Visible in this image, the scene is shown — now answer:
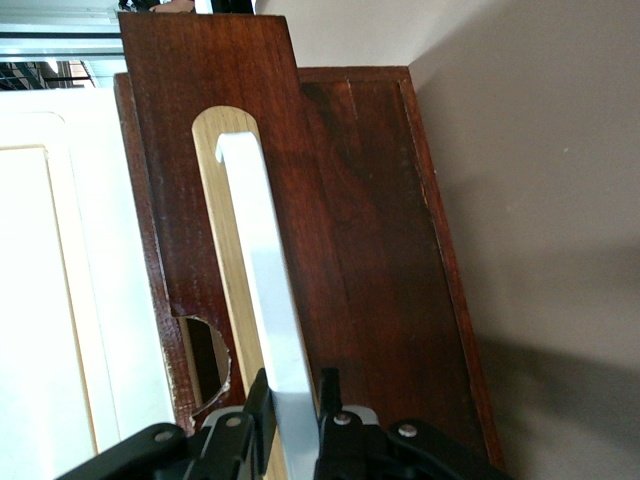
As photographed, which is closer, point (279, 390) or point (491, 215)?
point (279, 390)

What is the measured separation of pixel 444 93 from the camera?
10.23 inches

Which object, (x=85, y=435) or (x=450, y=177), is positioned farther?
(x=450, y=177)

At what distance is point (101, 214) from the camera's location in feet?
0.73

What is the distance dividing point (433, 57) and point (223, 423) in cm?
25.5

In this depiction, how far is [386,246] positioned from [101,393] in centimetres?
19.6

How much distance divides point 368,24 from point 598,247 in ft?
0.84

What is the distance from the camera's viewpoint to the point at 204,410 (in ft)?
0.54

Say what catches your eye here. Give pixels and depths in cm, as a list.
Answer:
- bar [266,281]: 14.6 cm

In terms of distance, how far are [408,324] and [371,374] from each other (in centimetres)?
4.3

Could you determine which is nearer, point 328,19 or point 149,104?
point 149,104

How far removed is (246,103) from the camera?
0.607 feet

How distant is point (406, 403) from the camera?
0.27 meters

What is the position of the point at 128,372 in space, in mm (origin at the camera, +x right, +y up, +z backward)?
(-111, -72, -219)

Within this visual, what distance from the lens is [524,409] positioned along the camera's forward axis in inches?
9.83

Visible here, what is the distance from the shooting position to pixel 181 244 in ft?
0.56

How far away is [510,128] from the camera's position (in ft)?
0.71

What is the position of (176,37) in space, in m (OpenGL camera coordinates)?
(-0.068, 0.097, -0.180)
